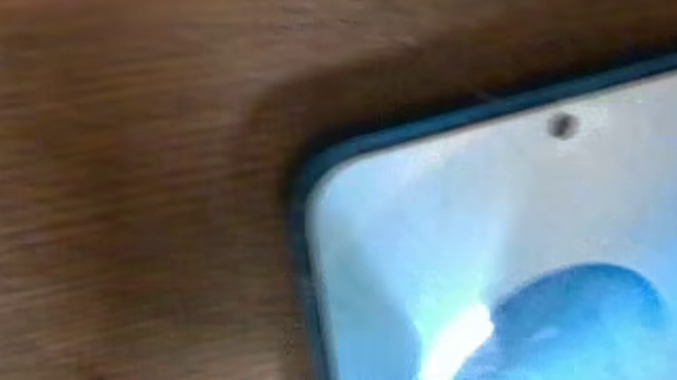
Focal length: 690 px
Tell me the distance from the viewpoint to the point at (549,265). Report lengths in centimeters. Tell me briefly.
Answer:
The point at (549,265) lies at roughly 10 cm from the camera.
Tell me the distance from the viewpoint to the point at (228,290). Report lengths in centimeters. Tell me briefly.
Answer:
The point at (228,290) lies at roughly 9 cm from the camera.
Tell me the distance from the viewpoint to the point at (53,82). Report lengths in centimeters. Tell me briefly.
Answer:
The point at (53,82) lies at roughly 8 cm from the camera.
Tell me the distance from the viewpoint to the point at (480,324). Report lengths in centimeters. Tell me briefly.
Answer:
The point at (480,324) lies at roughly 10 cm from the camera.
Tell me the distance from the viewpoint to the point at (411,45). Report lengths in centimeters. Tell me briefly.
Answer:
The point at (411,45) lies at roughly 9 cm from the camera.
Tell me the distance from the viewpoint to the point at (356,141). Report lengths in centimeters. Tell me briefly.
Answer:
The point at (356,141) lies at roughly 8 cm from the camera.
